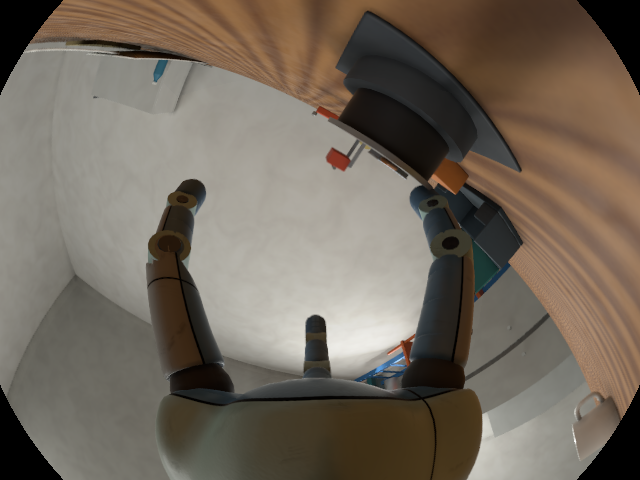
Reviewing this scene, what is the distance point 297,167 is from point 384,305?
2055mm

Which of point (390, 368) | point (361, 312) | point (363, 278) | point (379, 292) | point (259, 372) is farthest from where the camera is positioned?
point (390, 368)

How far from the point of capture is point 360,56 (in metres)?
0.09

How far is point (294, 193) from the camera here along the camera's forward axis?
175.5 centimetres

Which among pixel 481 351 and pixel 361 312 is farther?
pixel 361 312

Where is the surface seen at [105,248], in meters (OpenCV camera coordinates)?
(-3.191, 0.126, 1.988)

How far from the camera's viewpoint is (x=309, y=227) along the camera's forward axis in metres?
1.95

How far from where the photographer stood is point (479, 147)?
9.7 cm

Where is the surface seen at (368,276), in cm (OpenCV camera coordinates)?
(54.7, 41.2, 232.1)

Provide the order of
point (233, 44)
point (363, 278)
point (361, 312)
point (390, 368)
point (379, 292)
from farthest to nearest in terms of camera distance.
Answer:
point (390, 368), point (361, 312), point (379, 292), point (363, 278), point (233, 44)

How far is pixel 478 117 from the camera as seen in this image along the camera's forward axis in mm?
66

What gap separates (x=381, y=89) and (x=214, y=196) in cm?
194.5

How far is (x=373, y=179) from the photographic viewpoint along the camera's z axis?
1.70 metres

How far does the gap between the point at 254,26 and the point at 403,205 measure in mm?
1936

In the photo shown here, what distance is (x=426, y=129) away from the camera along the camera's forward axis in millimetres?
85

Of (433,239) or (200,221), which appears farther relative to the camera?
(200,221)

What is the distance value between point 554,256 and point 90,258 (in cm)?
464.7

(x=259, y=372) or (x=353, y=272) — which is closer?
(x=353, y=272)

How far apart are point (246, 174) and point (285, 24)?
1715 mm

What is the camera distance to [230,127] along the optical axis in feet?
4.61

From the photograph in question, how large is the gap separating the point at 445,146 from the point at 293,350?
3.76m

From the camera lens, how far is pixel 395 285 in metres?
2.43

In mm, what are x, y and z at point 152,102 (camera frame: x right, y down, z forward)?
(-1211, -994, 955)
